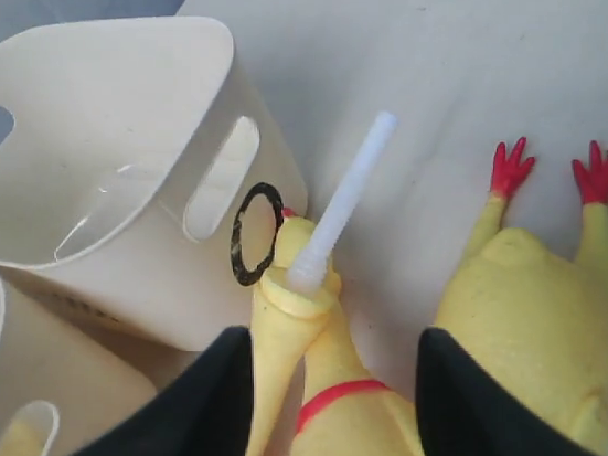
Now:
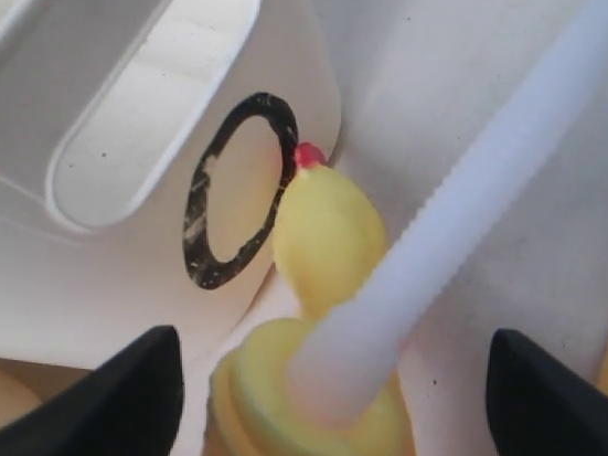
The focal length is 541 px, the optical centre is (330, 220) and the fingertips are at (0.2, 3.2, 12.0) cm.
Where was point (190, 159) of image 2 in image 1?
[233, 212]
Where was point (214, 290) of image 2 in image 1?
[246, 287]
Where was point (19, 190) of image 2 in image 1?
[174, 218]
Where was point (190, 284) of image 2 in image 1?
[234, 280]
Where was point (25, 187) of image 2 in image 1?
[176, 216]
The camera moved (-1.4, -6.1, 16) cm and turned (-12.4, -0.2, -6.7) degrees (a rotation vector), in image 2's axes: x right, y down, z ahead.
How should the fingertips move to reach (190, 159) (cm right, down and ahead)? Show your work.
Same point in image 1: (233, 212)
Lens distortion: small
Without the rotation = (233, 212) rotated by (12.4, 0.2, 6.7) degrees = (241, 81)
Shift in y = 81 - 159 = -78 px
Pixels from centre = 81 - 220 = -139 px
Depth = (focal length × move down - pixels from centre × move ahead) / shift = (541 × (-6.1) - (-139) × 16) / (-78) = (-3300.1 - (-2224)) / (-78) = -1076.1 / (-78) = 13.8 cm
Right of the camera = (x - centre x) × depth / focal length = (190 - 330) × 13.8 / 541 = -3.6 cm
Down from the camera = (y - centre y) × depth / focal length = (159 - 220) × 13.8 / 541 = -1.6 cm
From the fingertips = (right, down, depth) - fingertips = (-3.6, -1.6, 13.8) - (0.2, 3.2, 12.0) = (-3.8, -4.8, 1.8) cm
Would the fingertips close on that exact spot? no
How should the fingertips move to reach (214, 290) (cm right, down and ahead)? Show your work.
Same point in image 1: (246, 287)
Lens distortion: small
Without the rotation = (246, 287) rotated by (12.4, 0.2, 6.7) degrees = (248, 160)
Shift in y = 160 - 290 = -130 px
Pixels from centre = 160 - 220 = -60 px
Depth = (focal length × move down - pixels from centre × move ahead) / shift = (541 × (-6.1) - (-60) × 16) / (-130) = (-3300.1 - (-960)) / (-130) = -2340.1 / (-130) = 18.0 cm
Right of the camera = (x - centre x) × depth / focal length = (214 - 330) × 18.0 / 541 = -3.9 cm
Down from the camera = (y - centre y) × depth / focal length = (290 - 220) × 18.0 / 541 = 2.3 cm
From the fingertips = (right, down, depth) - fingertips = (-3.9, 2.3, 18.0) - (0.2, 3.2, 12.0) = (-4.1, -0.9, 6.0) cm
Would the fingertips close on that exact spot? no
